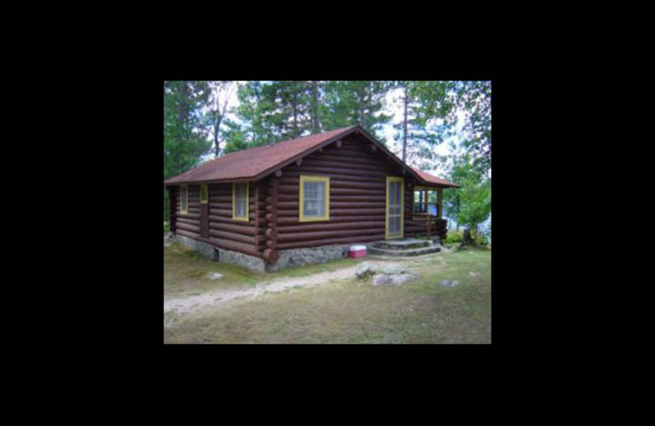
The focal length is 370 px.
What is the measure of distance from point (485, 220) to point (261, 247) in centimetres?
1040

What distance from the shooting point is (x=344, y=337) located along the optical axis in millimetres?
5414

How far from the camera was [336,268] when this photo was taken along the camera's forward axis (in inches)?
409

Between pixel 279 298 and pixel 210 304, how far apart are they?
4.43ft

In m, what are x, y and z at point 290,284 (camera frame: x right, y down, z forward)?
(-0.87, 1.66, 8.66)

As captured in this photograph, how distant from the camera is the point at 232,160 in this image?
14883 millimetres

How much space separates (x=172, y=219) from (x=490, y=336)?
15.1 metres

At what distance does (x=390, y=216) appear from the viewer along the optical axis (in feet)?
43.5

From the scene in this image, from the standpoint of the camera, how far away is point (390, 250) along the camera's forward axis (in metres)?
12.1

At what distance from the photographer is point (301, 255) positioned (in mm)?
10750

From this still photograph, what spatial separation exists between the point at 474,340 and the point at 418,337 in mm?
763

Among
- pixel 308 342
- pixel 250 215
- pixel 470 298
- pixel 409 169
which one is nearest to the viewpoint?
pixel 308 342

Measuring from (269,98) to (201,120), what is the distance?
513cm

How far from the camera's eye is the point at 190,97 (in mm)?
24281

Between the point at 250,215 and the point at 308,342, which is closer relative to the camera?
the point at 308,342

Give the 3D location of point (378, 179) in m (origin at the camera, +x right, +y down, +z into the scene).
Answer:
(1.75, -1.14, 12.78)

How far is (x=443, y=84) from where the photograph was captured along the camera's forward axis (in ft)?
26.3

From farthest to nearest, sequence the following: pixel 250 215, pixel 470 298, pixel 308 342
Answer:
pixel 250 215 > pixel 470 298 > pixel 308 342

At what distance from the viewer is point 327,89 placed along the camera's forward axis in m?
24.1

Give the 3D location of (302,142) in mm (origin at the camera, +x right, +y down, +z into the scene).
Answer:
(-840, -2383, 12555)

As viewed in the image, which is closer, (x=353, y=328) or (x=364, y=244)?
(x=353, y=328)

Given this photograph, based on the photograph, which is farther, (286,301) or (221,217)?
(221,217)

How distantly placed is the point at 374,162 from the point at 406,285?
5487 mm
